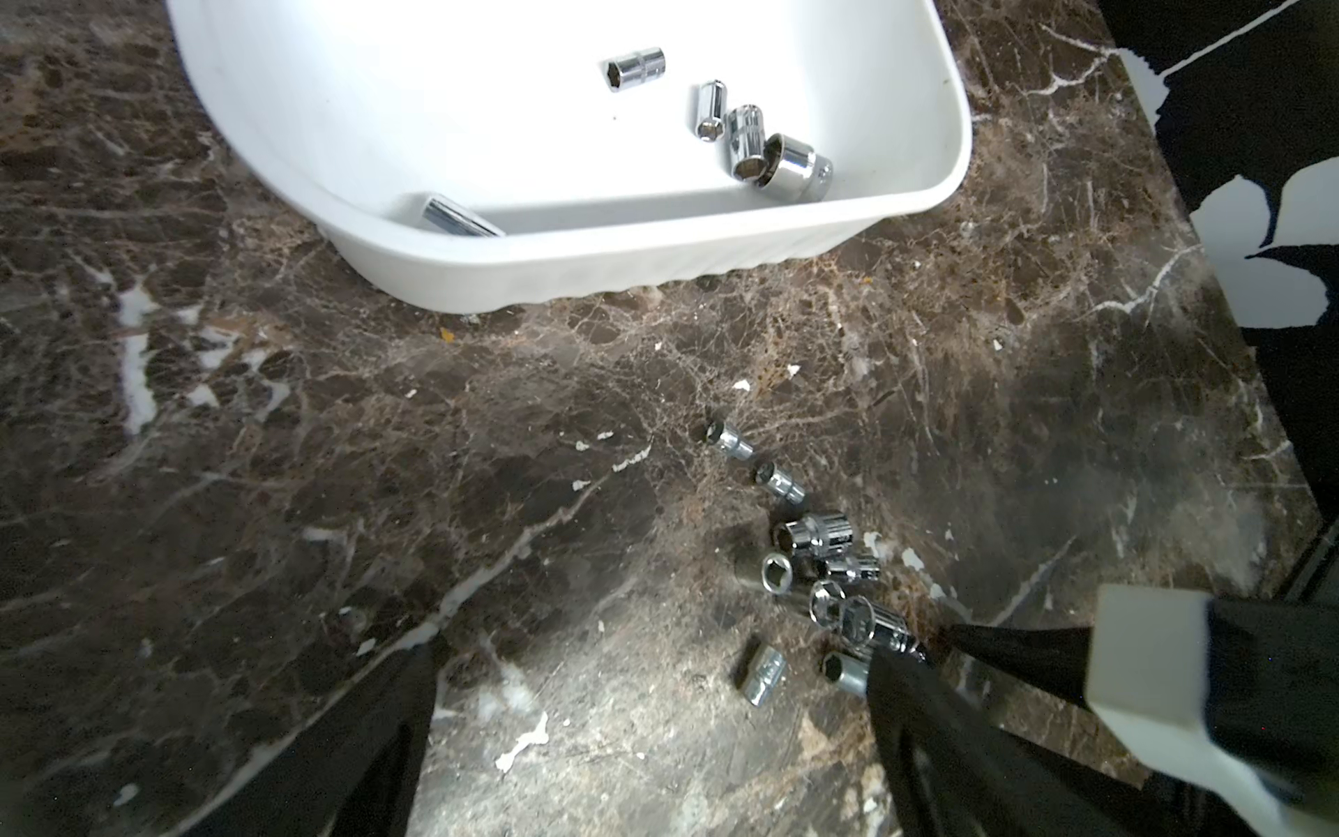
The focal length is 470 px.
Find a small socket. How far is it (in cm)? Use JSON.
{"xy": [769, 475], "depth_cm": 19.3}
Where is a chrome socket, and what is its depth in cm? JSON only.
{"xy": [634, 68], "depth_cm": 19.8}
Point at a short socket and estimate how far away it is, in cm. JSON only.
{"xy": [746, 132], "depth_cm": 20.2}
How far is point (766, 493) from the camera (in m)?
0.195
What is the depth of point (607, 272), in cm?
15.0
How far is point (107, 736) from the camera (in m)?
0.113
